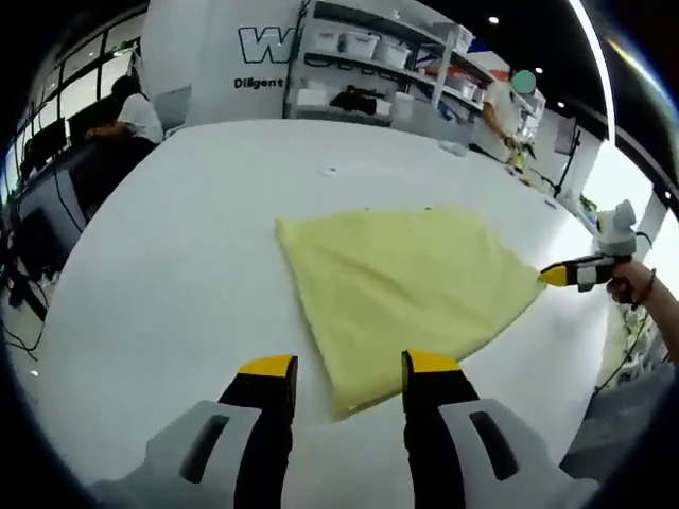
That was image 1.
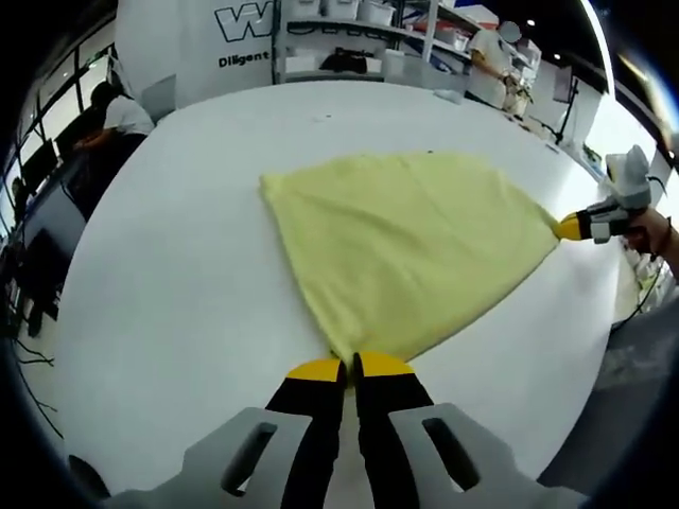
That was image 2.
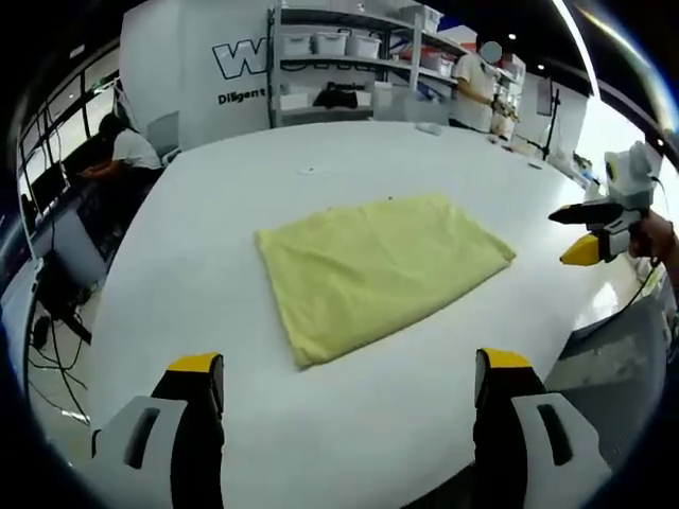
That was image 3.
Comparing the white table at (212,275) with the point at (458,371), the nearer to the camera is the point at (458,371).
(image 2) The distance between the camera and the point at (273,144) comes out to 29.6 cm.
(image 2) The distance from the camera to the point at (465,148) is 35.3 cm.
